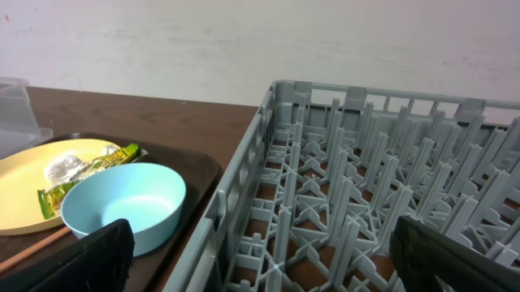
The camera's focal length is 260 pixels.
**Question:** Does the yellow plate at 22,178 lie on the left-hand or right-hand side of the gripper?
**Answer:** left

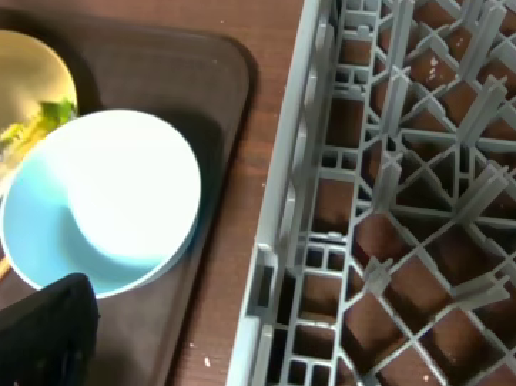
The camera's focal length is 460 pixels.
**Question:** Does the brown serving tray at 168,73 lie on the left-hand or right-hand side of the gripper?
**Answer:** left

